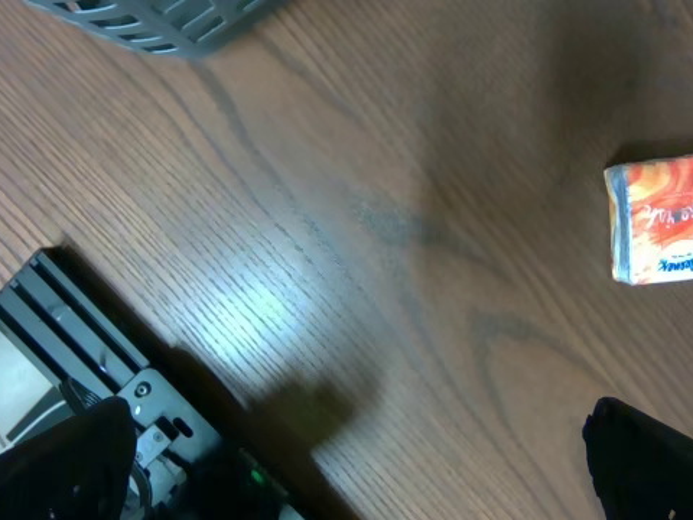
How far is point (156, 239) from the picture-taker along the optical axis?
322 millimetres

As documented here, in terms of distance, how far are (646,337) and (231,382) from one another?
0.280 meters

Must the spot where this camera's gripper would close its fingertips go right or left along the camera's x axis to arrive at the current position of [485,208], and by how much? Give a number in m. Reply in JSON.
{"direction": "right", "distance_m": 0.090}

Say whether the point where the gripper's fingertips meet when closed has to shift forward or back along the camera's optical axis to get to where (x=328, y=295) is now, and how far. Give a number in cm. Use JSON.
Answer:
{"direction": "forward", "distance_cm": 22.2}

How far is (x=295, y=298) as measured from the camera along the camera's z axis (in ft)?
1.045

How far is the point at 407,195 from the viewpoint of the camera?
308 millimetres

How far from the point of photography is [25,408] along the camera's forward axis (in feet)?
1.107

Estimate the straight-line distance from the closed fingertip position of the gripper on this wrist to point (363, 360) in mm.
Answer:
226

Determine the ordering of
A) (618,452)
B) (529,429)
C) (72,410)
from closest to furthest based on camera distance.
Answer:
(618,452), (72,410), (529,429)

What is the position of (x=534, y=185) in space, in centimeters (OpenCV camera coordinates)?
(12.2, -4.8, 30.2)

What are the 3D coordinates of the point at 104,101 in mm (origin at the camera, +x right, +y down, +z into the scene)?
(-163, -107, 318)

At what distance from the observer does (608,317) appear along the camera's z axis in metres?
0.305

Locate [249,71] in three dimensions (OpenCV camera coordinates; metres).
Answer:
(-0.064, -0.124, 0.310)

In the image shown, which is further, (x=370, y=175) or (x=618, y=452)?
(x=370, y=175)

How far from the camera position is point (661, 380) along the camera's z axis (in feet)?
1.001

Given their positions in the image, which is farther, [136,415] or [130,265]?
[130,265]

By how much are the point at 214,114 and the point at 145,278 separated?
0.121m

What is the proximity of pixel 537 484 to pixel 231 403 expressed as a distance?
0.714 ft

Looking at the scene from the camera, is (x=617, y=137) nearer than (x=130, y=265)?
Yes

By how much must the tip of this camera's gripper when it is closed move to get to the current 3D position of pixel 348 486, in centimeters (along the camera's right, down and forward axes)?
(0.0, 12.4, 23.0)

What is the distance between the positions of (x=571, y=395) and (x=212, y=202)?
273 millimetres

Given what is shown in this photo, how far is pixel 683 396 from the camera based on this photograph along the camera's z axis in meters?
0.305

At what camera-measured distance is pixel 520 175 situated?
0.302m

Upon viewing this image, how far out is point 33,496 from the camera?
6.9cm

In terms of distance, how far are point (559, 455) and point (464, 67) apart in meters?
0.267

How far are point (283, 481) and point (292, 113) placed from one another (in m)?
0.253

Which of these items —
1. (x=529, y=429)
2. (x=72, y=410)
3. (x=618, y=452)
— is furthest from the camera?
(x=529, y=429)
